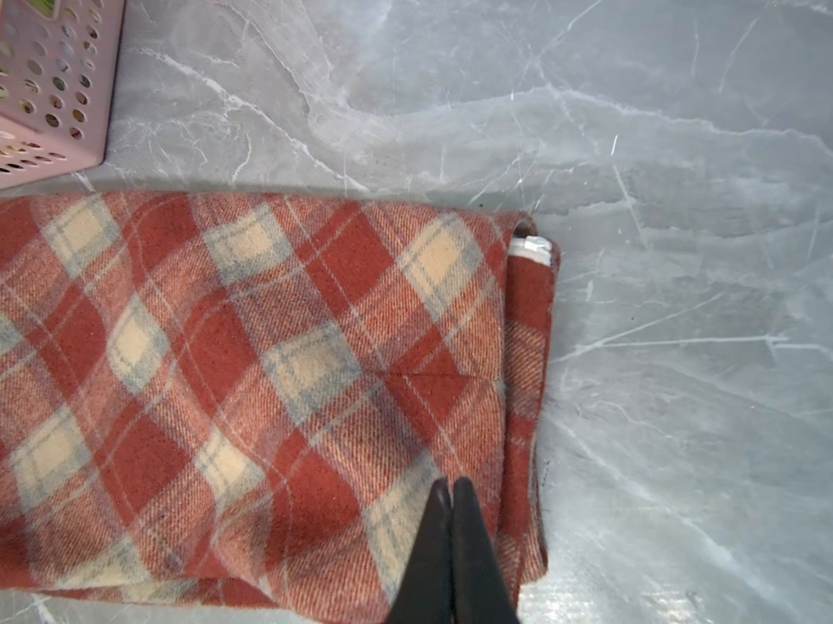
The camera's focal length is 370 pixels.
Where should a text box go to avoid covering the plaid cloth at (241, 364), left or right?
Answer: Right
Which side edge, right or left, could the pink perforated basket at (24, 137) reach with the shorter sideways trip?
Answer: Left
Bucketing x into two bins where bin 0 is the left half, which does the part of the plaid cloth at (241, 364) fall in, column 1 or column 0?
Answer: Column 0
